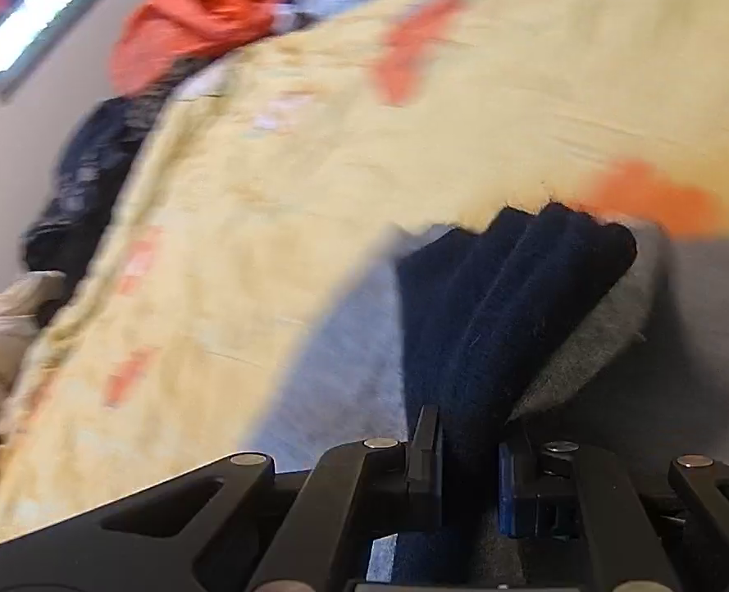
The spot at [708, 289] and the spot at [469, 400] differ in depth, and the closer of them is the spot at [469, 400].
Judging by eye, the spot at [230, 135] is 69 cm from the camera.
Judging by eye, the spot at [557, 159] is 31 cm from the camera.
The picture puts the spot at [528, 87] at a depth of 36 cm.
